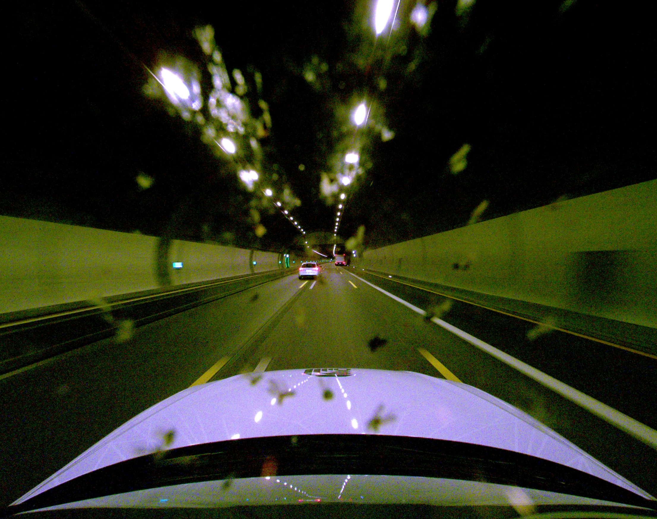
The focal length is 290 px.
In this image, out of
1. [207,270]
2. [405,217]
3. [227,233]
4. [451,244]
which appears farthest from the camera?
[227,233]

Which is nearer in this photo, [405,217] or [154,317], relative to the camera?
[154,317]

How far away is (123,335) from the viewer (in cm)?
594

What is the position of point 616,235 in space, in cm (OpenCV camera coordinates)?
(671, -56, 684)

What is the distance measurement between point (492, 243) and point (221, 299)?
1132cm

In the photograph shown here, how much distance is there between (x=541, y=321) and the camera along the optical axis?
7.04m

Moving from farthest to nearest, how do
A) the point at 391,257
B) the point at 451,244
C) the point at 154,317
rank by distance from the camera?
1. the point at 391,257
2. the point at 451,244
3. the point at 154,317

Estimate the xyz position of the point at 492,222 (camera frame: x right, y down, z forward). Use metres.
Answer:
(6.57, -1.49, 11.70)

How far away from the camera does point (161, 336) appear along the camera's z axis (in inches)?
232

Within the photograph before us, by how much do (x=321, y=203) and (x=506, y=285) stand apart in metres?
24.7

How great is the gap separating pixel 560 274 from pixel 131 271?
702 inches

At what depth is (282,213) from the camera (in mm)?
34728

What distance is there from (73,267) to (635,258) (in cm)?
1751

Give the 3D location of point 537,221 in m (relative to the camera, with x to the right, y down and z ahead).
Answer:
(6.61, -1.20, 9.23)

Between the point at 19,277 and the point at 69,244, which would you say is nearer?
the point at 19,277

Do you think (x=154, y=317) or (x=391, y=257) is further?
(x=391, y=257)

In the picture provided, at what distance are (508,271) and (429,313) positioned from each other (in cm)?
480

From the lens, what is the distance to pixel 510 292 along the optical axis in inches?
411

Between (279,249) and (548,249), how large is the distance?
48.7 metres

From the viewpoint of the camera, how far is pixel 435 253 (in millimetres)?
18372

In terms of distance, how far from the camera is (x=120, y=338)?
5744 mm

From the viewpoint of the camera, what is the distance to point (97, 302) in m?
10.4

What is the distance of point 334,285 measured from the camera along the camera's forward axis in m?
18.0
